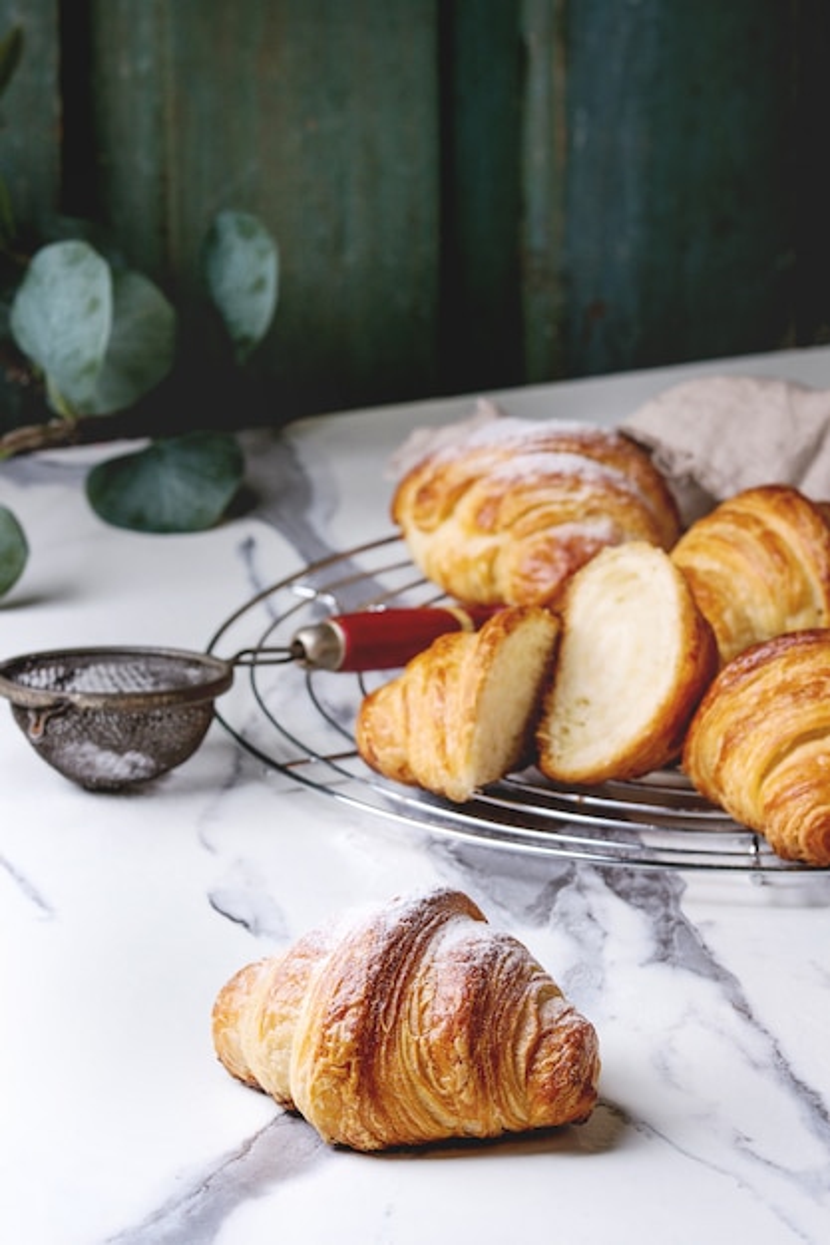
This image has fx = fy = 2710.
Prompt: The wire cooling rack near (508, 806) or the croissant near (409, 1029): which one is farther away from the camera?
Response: The wire cooling rack

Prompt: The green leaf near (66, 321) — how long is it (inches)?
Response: 3.1 inches

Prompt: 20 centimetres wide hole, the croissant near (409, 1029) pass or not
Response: Yes

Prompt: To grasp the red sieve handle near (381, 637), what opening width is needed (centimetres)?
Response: 2.2 centimetres

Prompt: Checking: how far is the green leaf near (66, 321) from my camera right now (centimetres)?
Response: 126.0 centimetres

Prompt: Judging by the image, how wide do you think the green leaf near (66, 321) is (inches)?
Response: 1.8 inches

